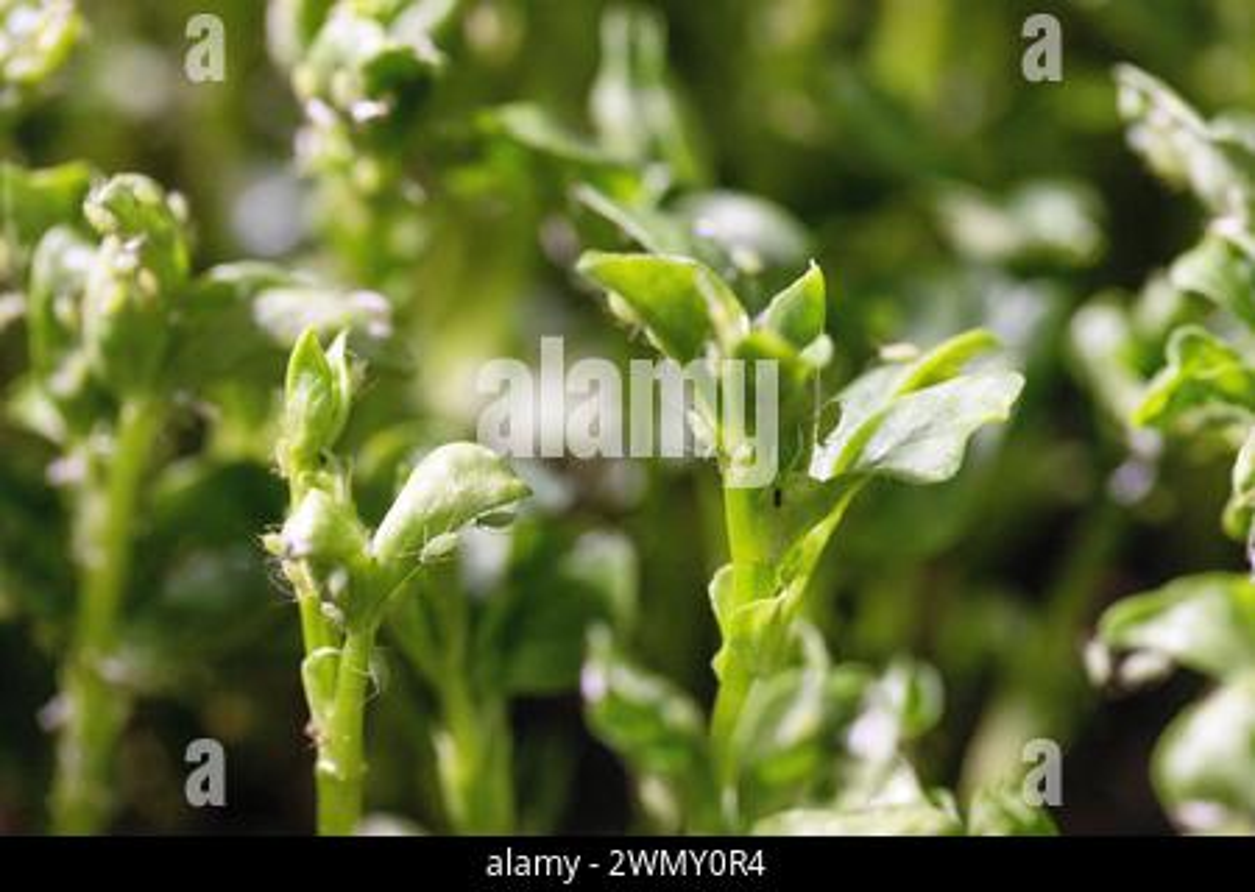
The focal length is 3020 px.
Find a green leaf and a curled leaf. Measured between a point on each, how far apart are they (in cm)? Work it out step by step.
Green leaf: at (916, 416), depth ≈ 37.2 cm
Curled leaf: at (444, 503), depth ≈ 36.4 cm
Difference across the image ≈ 5.9 cm
Depth difference = 37.2 − 36.4 = 0.8 cm
Distance = √(difference across the image² + depth difference²) = √(5.9² + 0.8²) = 6.0 cm
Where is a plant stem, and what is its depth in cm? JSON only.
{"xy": [99, 628], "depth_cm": 43.9}
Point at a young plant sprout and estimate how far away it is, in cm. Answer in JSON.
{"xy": [776, 514], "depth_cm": 37.1}
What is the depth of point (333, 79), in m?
0.416
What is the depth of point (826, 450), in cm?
37.8
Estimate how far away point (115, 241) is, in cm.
39.3
